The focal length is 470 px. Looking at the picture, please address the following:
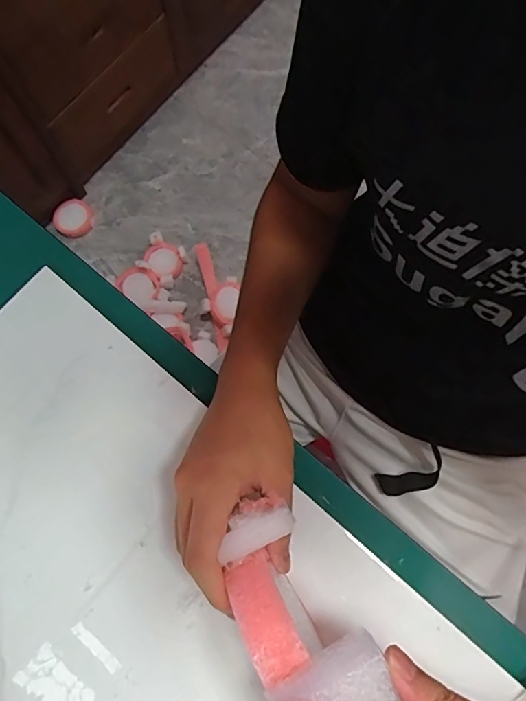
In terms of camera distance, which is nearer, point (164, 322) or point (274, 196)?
point (274, 196)

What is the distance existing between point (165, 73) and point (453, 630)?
135.8 cm

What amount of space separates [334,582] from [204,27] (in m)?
1.33

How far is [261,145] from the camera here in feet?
4.21

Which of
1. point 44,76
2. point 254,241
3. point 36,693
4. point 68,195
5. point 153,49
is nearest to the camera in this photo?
point 36,693

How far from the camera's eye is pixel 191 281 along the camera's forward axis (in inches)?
47.99

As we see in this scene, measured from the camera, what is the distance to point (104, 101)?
1.15m

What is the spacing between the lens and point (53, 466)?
340 mm

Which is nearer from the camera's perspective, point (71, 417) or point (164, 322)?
point (71, 417)

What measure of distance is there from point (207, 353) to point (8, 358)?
76.4cm

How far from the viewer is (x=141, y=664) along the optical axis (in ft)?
1.01

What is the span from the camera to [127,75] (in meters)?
1.15

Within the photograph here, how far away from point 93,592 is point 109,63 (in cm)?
114.2

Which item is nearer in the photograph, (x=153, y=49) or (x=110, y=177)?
(x=153, y=49)

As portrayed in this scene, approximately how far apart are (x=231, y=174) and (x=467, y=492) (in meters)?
1.05

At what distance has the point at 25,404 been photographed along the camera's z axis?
1.152 feet

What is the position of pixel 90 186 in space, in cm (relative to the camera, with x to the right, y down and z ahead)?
(-49.1, -46.7, 130.6)

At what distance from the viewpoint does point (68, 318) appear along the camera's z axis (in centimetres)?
37.1

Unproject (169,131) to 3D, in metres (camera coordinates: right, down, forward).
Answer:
(-0.268, -0.625, 1.320)

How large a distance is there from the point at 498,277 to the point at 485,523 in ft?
1.12

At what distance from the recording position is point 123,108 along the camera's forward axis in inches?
48.48

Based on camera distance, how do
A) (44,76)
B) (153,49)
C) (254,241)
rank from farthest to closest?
(153,49)
(44,76)
(254,241)

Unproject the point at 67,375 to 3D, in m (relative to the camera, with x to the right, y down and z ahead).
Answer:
(-0.153, 0.020, 0.357)
